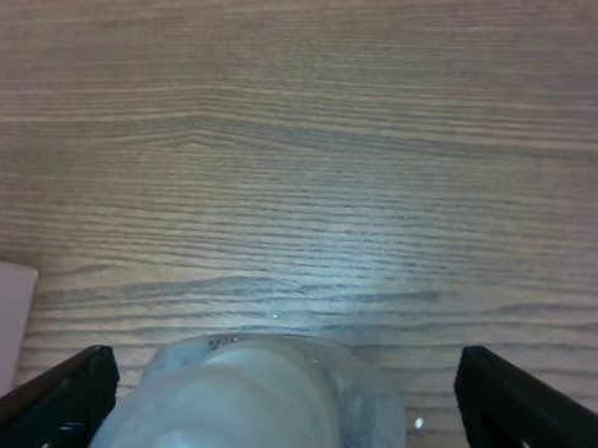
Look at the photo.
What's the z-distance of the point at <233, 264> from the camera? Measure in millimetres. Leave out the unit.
230
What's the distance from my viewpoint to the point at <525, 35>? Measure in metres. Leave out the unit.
0.259
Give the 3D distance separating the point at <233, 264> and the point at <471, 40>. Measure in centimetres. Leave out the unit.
20.6
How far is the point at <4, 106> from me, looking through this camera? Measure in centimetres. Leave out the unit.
27.3
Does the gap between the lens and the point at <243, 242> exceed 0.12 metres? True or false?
true
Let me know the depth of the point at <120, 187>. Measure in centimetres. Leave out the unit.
24.9
